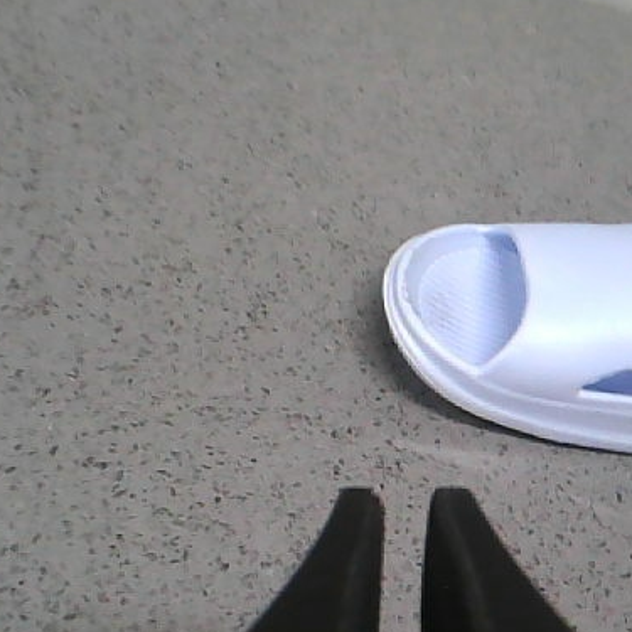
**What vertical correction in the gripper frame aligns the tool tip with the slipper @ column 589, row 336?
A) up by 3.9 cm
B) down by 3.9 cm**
B

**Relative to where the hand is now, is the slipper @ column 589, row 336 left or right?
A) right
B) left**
A

